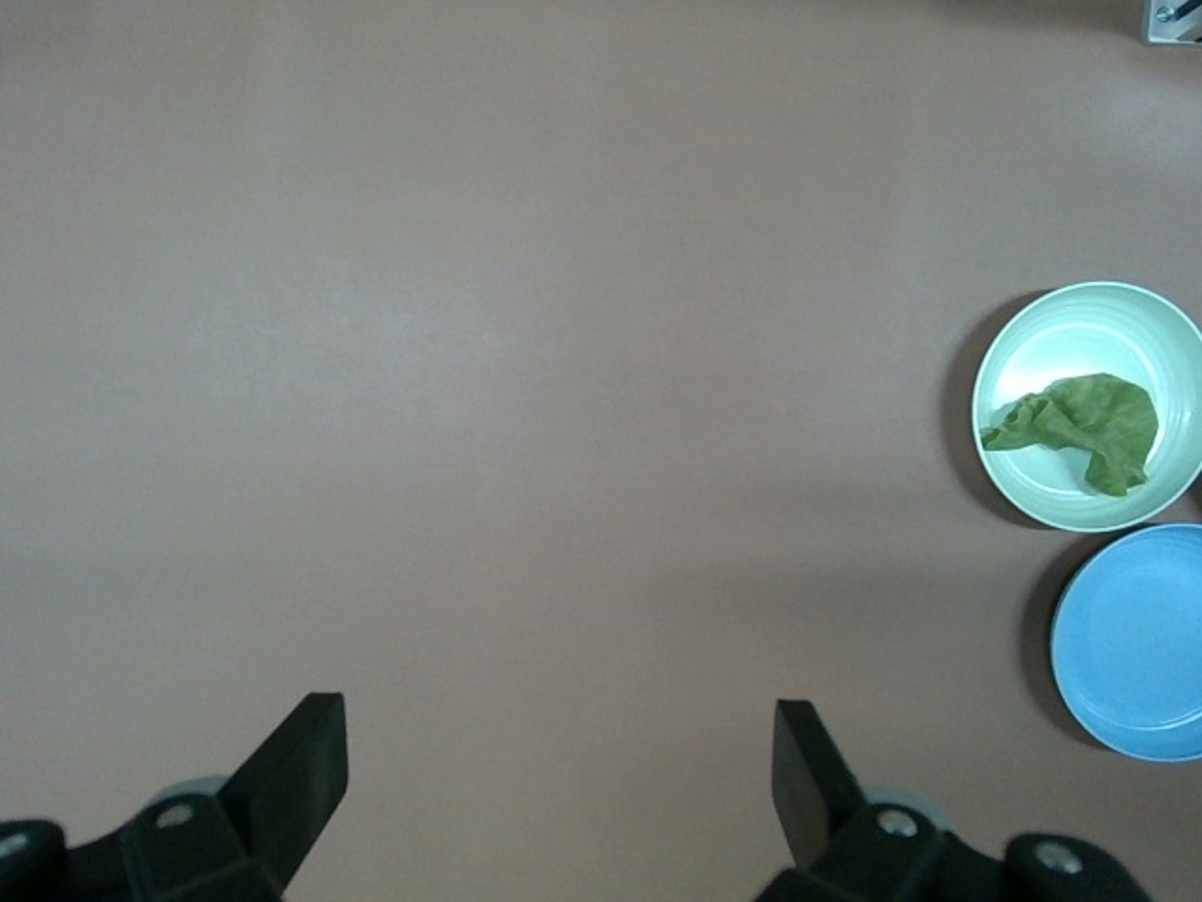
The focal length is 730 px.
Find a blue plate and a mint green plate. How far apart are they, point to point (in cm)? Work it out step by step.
Blue plate: pixel (1129, 615), depth ~ 60.8 cm
Mint green plate: pixel (1092, 327), depth ~ 59.1 cm
Difference in the image plane ~ 24.3 cm
Depth difference = 60.8 - 59.1 = 1.7 cm
Distance = sqrt(difference in the image plane**2 + depth difference**2) = sqrt(24.3**2 + 1.7**2) = 24.4 cm
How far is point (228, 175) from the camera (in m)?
0.578
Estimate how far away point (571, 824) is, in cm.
61.3
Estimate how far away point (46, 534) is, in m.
0.592
